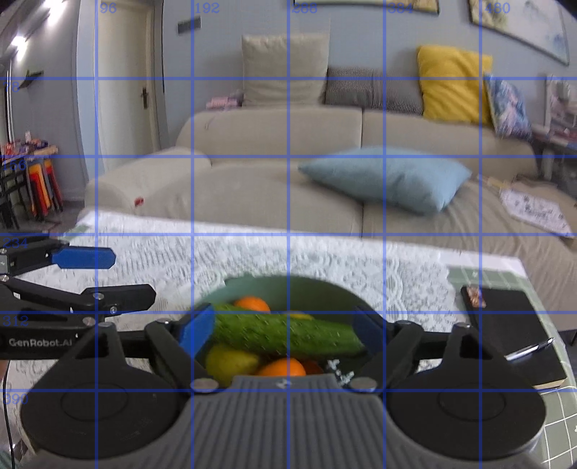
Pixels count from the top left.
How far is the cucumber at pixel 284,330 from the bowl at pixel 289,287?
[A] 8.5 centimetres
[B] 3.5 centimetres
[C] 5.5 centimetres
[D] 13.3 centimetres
[A]
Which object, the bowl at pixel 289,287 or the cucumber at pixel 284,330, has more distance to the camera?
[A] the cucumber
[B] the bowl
[B]
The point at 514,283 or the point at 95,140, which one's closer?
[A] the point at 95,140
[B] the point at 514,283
[B]
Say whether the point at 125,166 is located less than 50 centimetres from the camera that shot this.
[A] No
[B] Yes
[A]
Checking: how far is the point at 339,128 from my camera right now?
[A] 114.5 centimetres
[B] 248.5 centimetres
[A]
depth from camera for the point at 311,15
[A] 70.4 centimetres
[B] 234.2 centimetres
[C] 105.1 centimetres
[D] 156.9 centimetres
[C]
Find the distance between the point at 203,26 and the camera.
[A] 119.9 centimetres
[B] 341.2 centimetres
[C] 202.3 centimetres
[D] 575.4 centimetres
[A]
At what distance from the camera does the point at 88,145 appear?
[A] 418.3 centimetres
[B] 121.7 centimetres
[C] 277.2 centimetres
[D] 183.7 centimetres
[D]
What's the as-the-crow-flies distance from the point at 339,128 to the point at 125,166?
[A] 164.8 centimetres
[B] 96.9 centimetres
[B]
